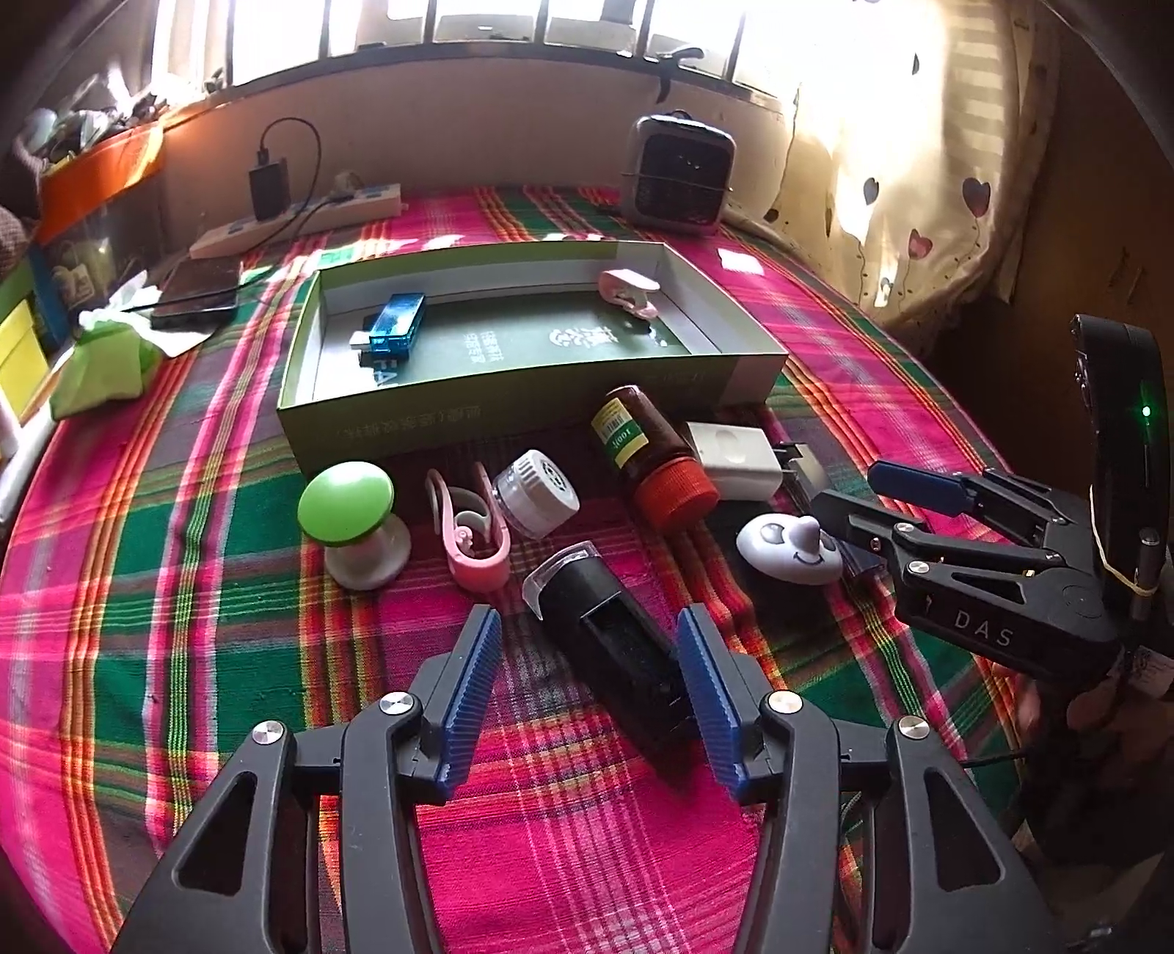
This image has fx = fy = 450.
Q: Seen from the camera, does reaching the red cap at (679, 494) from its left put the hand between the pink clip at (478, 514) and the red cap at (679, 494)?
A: yes
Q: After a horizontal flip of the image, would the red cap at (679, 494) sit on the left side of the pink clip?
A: yes
